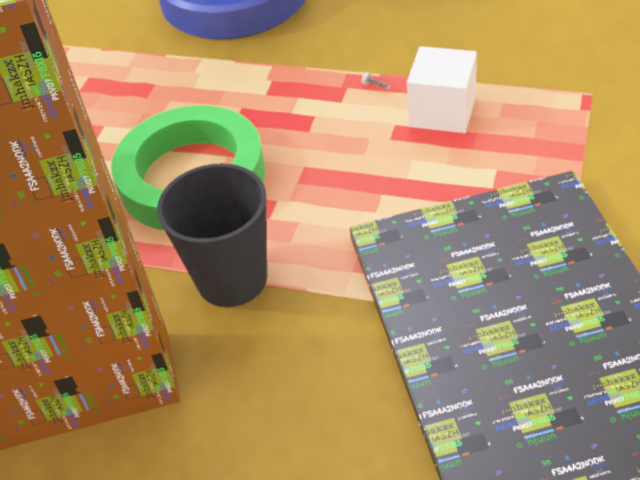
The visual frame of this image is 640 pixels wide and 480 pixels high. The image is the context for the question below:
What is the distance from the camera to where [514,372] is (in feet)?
1.849

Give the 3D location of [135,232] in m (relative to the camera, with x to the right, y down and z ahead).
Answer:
(-0.132, -0.005, 0.690)

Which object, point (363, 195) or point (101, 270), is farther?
point (363, 195)

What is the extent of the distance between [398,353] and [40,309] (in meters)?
0.212

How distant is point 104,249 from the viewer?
482 millimetres

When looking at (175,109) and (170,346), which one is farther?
(175,109)

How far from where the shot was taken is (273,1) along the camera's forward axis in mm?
820

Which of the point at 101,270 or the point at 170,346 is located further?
the point at 170,346

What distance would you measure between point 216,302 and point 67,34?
14.40 inches

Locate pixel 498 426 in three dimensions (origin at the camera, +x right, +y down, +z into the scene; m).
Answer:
(0.100, 0.105, 0.541)

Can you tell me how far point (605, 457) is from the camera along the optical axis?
52.1cm

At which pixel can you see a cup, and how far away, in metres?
(217, 214), 0.640 metres

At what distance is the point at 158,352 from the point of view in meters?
0.549

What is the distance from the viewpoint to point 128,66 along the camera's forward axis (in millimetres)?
825

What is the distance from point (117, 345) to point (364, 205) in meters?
0.223

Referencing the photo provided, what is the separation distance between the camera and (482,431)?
1.770ft

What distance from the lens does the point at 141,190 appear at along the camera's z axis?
68.3 cm

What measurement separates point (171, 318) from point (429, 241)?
0.178m
